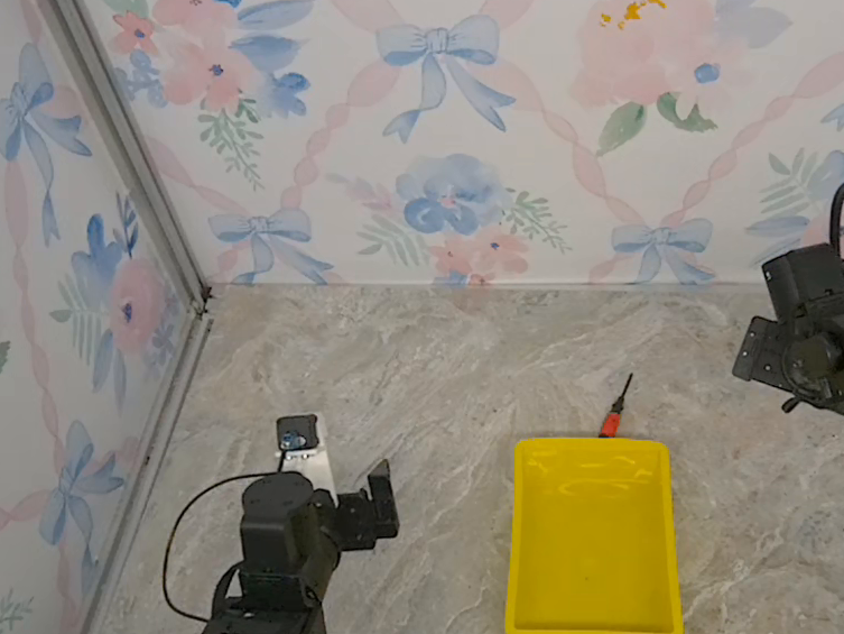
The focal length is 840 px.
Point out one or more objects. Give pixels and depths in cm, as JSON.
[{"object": "yellow plastic bin", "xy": [593, 563], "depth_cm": 95.5}]
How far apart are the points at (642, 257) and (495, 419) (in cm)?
33.7
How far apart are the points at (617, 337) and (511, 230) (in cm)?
21.2
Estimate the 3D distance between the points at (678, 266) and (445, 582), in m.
0.580
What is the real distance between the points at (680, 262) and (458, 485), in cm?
47.9
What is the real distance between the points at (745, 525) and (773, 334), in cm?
25.9
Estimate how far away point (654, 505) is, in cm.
92.1
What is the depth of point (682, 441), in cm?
106.3
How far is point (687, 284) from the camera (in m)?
1.260
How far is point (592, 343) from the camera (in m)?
1.167
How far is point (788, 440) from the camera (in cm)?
106.6
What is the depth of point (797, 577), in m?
0.948
